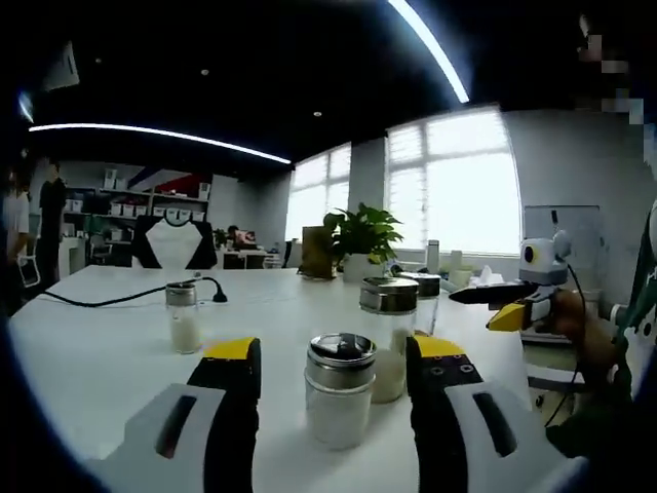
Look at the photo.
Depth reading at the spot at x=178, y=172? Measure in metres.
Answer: 3.74
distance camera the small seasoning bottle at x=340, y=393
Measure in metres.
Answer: 0.11
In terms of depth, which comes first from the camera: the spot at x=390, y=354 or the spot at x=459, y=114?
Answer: spot at x=390, y=354
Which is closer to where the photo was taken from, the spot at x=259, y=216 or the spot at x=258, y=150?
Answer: spot at x=258, y=150
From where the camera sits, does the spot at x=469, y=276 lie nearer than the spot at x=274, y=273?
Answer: Yes.
